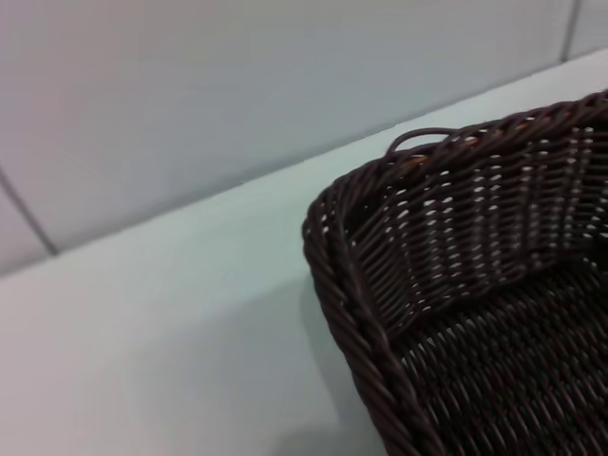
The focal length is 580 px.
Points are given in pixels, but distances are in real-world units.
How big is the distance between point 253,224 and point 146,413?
0.488ft

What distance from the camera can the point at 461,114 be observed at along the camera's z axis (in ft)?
1.554

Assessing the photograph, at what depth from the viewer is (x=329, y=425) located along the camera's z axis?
321 millimetres

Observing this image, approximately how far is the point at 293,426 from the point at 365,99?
0.807 feet

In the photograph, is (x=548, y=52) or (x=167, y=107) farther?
(x=548, y=52)

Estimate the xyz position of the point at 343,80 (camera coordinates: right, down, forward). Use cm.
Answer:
(3.3, -10.9, 42.1)

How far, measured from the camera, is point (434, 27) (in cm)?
42.2

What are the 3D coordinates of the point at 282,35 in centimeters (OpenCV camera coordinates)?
(-1.0, -12.6, 37.7)

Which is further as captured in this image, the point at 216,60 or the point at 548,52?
the point at 548,52

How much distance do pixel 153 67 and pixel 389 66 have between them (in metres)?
0.174

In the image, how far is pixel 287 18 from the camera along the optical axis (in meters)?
0.370

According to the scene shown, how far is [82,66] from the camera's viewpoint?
0.340m

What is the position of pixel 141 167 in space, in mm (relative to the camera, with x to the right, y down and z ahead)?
(-108, -44, 402)

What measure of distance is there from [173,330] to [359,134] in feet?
0.700

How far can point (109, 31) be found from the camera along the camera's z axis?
332 millimetres

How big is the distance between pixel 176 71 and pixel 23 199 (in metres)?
0.131

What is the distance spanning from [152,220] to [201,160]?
0.061 meters

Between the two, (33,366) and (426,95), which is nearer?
(33,366)

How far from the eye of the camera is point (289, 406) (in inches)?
13.02

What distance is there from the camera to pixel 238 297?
1.247 ft

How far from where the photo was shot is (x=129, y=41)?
0.340 meters
